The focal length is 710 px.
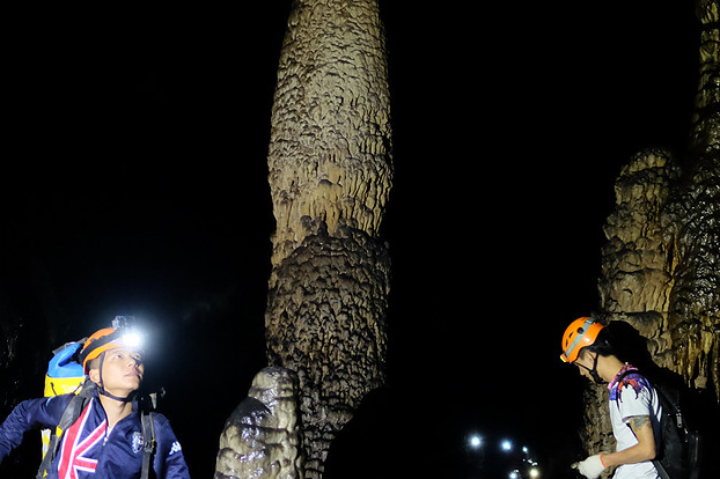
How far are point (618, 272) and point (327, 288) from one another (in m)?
1.96

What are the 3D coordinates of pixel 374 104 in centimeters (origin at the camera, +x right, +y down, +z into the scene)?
(11, -94, 508)

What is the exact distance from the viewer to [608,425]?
168 inches

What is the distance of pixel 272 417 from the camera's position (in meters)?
3.19

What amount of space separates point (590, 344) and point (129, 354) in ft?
7.26

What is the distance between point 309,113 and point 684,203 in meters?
2.58

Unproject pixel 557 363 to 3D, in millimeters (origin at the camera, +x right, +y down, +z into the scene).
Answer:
(3398, 2135, 11768)

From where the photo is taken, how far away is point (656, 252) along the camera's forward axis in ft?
14.8

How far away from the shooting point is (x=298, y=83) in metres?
5.17

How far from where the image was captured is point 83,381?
3220 mm

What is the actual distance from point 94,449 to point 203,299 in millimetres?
7594

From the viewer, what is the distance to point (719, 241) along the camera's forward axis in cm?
427

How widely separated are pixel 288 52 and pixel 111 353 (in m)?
3.01

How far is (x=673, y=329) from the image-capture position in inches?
168

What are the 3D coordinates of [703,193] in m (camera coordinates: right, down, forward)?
(2.22, -0.30, 4.42)

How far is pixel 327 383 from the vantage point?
4597 mm

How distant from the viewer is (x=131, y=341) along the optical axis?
3.08 m

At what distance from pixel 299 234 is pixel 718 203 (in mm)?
2760
